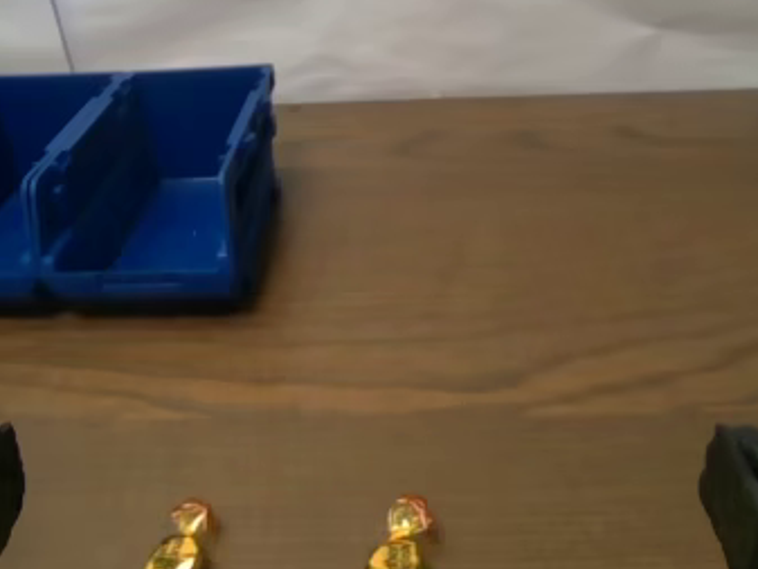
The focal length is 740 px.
How far are the gripper fingertips from the gold candies @ <396, 552>? 7.1 inches.
How far does the arm still need to advance before the fingertips are even with the tray @ <160, 217>? 13.2 inches.
For the tray @ <160, 217>, what's the left/right correction for the gripper? Left 5.5 inches.
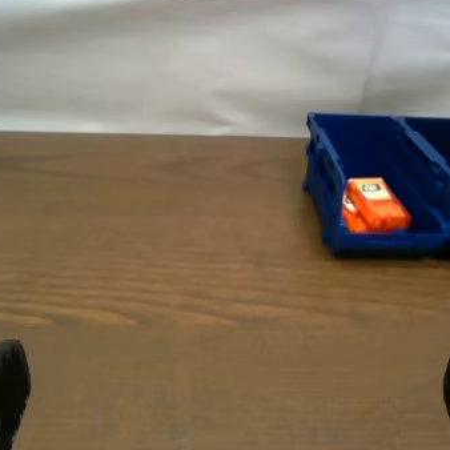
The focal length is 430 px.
How far are the gripper fingertips from the orange candy @ <374, 204>? 12.5 inches.
